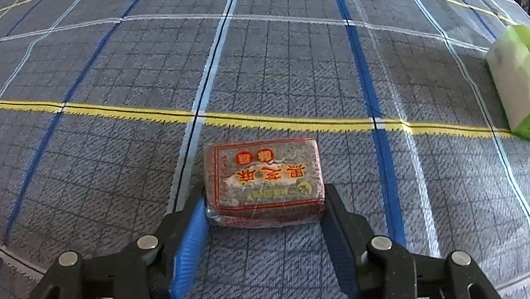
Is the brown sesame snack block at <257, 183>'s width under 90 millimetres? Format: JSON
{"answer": true}

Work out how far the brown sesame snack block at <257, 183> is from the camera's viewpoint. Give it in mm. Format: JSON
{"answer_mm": 107}

